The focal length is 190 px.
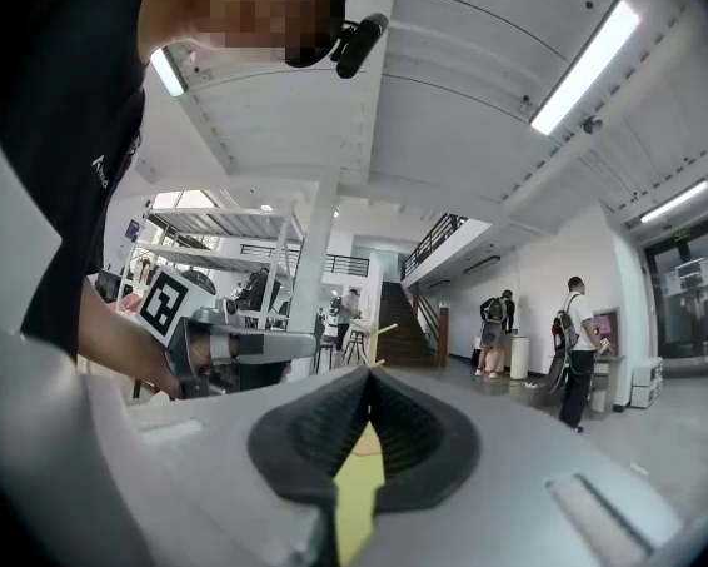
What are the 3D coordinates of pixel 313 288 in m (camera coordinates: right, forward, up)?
(-0.420, 1.934, -0.053)

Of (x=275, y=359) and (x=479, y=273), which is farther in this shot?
(x=479, y=273)

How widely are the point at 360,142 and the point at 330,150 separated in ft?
1.33

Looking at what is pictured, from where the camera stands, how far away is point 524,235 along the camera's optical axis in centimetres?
282.5

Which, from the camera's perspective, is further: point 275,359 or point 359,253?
point 359,253

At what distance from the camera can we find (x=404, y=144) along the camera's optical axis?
1.76 meters

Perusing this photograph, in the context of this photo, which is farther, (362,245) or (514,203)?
(362,245)

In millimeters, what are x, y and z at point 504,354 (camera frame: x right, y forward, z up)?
(3146, 3164, -1565)

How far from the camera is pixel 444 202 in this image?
2.27m

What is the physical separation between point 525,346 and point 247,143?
529.3 centimetres

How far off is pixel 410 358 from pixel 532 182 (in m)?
4.01

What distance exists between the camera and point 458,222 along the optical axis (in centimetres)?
399.5

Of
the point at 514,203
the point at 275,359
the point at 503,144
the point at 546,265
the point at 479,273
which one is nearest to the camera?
the point at 275,359

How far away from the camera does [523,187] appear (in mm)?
1767

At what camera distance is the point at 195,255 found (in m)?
1.63

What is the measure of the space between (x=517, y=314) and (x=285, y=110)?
511.0 centimetres

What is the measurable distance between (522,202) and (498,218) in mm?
435

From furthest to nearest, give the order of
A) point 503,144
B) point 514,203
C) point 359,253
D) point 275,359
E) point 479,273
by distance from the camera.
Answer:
point 359,253 → point 479,273 → point 514,203 → point 503,144 → point 275,359

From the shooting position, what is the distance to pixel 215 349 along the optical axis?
18.4 centimetres

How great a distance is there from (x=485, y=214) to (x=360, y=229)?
6.53 metres

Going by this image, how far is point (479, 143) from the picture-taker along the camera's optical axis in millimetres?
1470

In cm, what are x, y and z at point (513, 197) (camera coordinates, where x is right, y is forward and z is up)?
(225.5, 198.5, 122.0)

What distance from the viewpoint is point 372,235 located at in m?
8.38
